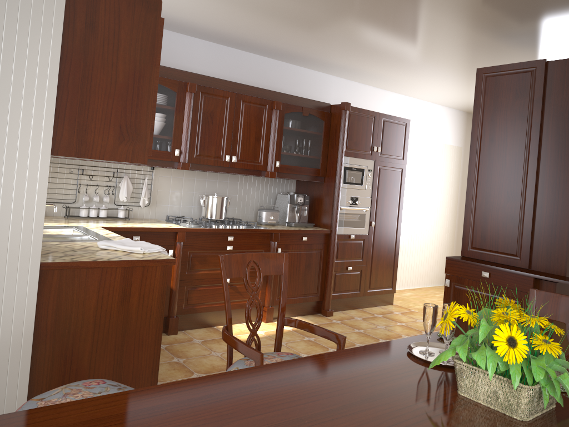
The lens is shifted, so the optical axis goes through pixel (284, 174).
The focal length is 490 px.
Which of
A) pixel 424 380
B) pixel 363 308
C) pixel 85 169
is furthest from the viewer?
pixel 363 308

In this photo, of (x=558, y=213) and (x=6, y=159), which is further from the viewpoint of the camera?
(x=558, y=213)

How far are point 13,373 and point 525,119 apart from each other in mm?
3252

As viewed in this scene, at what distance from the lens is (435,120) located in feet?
21.6

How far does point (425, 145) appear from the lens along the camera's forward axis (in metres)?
6.46

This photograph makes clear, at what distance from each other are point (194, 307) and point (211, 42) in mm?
2340

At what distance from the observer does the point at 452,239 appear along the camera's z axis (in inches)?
272

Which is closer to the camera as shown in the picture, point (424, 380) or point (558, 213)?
point (424, 380)

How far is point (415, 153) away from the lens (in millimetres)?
6349

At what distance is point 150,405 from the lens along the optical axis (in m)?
1.00

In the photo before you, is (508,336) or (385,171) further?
(385,171)

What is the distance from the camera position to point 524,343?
1.07m

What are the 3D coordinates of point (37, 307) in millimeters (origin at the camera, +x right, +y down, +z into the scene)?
(-1019, 548, 2027)

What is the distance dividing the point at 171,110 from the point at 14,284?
2.15 metres

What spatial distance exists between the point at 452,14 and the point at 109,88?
7.55 ft

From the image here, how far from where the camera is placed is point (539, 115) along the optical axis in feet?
10.7

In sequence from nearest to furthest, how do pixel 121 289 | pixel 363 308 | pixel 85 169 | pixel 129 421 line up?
pixel 129 421
pixel 121 289
pixel 85 169
pixel 363 308

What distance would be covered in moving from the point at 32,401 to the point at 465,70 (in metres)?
4.45

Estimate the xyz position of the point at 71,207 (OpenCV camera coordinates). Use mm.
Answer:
(-1634, 252, 3766)

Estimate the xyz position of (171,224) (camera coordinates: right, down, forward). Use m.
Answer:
(-0.90, 0.40, 3.91)

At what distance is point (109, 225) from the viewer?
3.48 m

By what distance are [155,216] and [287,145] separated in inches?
52.1

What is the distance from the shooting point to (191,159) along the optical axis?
12.9 feet
